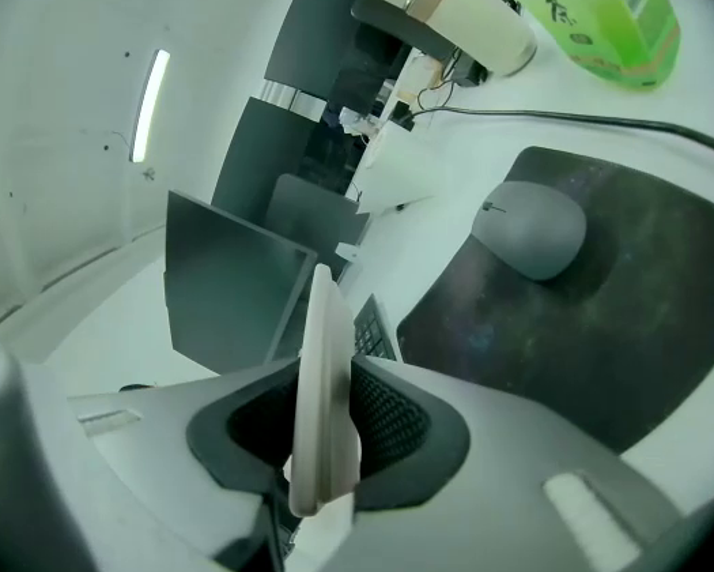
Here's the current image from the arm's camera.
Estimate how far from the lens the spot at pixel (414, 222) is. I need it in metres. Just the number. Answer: 0.305
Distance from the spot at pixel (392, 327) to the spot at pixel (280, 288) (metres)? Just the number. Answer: 0.216
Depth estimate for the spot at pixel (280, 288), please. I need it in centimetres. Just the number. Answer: 36.8
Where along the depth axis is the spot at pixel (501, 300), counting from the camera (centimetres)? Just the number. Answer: 14.5
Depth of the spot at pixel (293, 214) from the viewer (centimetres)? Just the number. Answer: 43.6
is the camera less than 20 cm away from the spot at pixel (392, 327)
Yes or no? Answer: no
